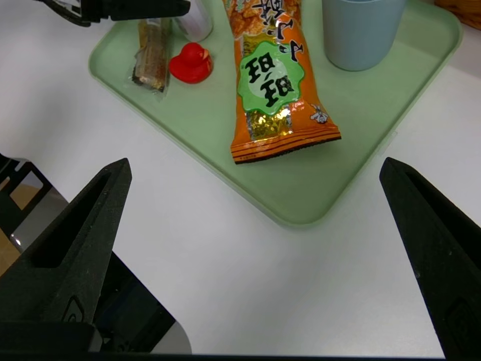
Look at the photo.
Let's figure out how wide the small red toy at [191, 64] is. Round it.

approximately 2 in

